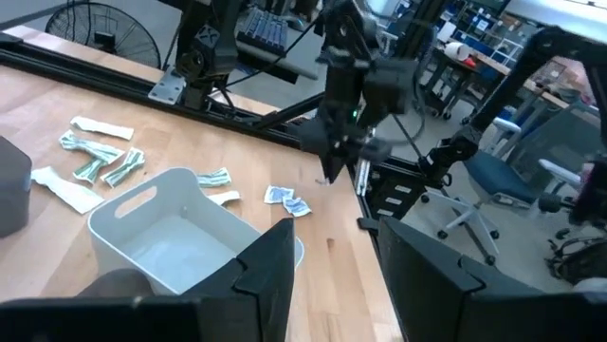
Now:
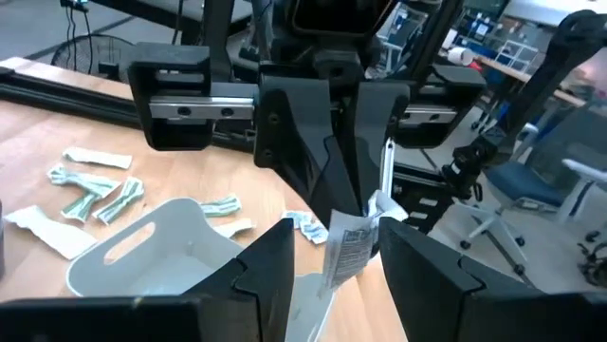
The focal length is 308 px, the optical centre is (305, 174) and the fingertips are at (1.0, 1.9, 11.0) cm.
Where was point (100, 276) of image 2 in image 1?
[111, 228]
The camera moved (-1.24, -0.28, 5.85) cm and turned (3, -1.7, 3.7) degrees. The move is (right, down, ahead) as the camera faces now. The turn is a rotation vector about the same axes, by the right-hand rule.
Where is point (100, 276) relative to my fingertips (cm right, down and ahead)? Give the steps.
In image 1: (111, 228)
Lens distortion: small
Corrected for the turn = (111, 228) rotated by (-3, 1.7, -3.7) degrees = (126, 256)
Parallax in x = 126 - 100 = 26 px
Pixels from centre = 126 - 305 = -179 px
Depth = (focal length * move right - pixels from centre * move ahead) / parallax = (308 * (-1.24) - (-179) * 5.85) / 26 = (-381.92 - (-1047.15)) / 26 = 665.23 / 26 = 25.6 cm
Right of the camera: about -17.3 cm
Down from the camera: about 8.7 cm
From the fingertips = (right, down, depth) - fingertips = (-17.3, 8.7, 25.6) - (1.0, 1.9, 11.0) = (-18.3, 6.8, 14.6) cm
Is that point where the fingertips would close? no
